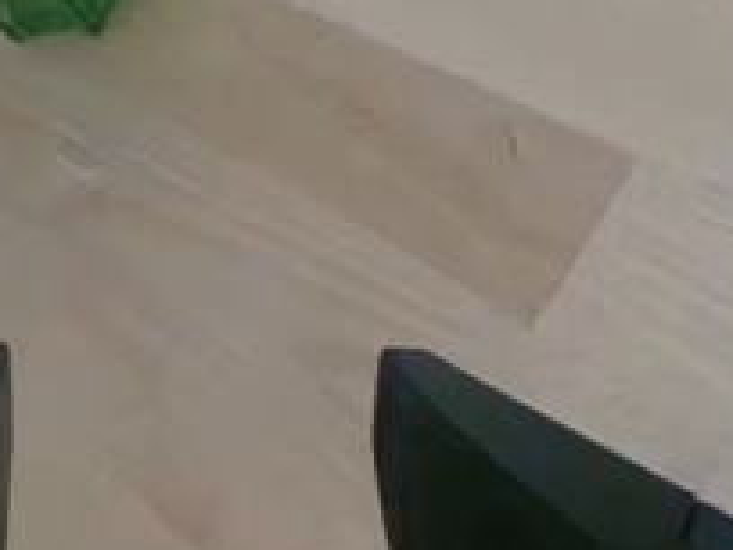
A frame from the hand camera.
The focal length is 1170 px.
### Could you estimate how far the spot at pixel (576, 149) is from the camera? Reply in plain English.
Depth: 0.304 meters.

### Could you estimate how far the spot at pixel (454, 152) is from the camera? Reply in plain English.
Depth: 0.314 meters.

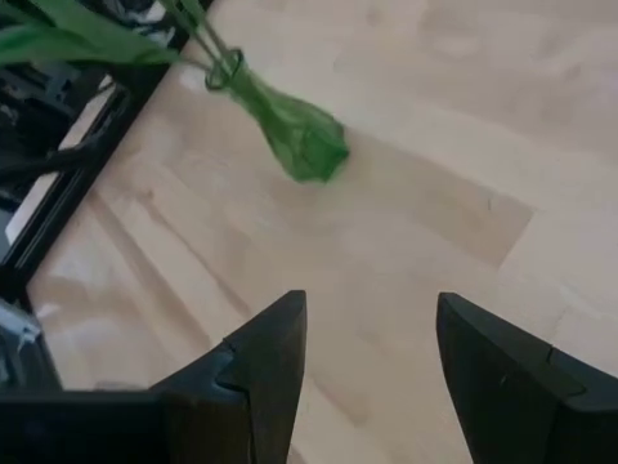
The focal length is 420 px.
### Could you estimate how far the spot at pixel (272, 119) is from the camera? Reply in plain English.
Depth: 0.321 meters.

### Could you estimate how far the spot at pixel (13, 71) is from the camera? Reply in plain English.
Depth: 2.271 meters.

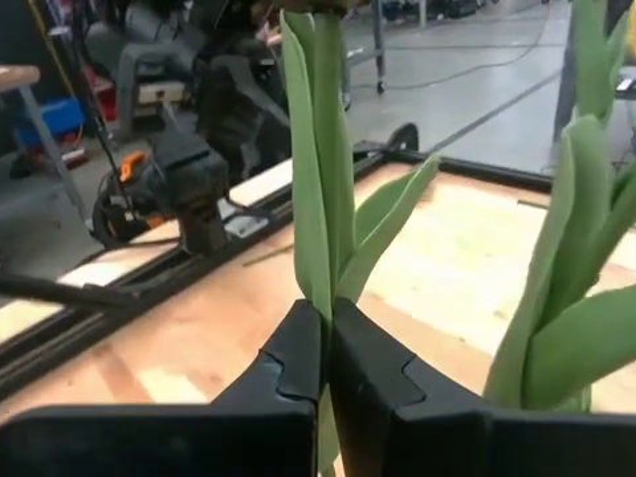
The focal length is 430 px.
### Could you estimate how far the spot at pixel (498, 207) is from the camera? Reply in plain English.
Depth: 0.598 meters.

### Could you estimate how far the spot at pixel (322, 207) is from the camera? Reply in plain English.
Depth: 0.101 meters.

